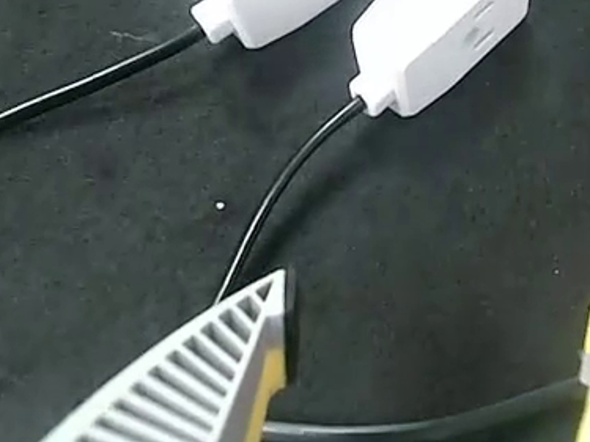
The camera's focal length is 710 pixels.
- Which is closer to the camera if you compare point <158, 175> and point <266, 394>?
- Point <266, 394> is in front.
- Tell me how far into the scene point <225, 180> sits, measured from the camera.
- The depth is 19.3 cm.
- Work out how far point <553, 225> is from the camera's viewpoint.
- Approximately 17.9 cm.
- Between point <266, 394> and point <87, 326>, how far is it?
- 8.7 cm or so.
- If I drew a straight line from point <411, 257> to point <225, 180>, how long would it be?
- Straight line: 5.3 cm.
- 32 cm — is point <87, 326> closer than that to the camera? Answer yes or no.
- Yes
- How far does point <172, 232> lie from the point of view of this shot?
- About 19.0 cm.
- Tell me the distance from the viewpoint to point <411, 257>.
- 18.1 cm.
